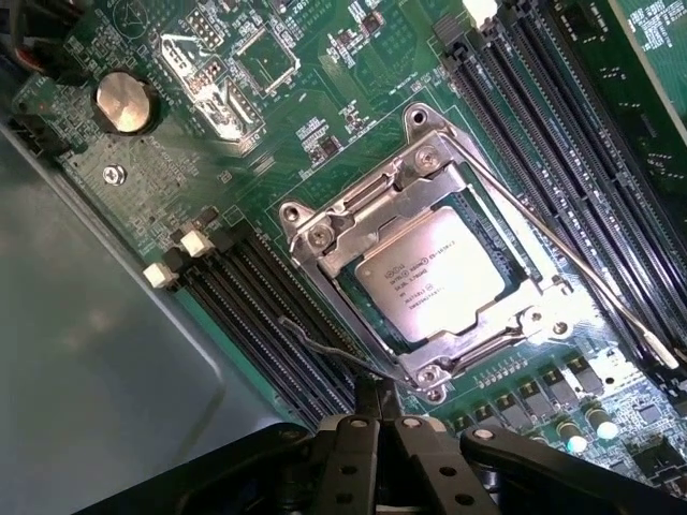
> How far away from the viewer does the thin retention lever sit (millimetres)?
148 mm
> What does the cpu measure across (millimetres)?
42 mm
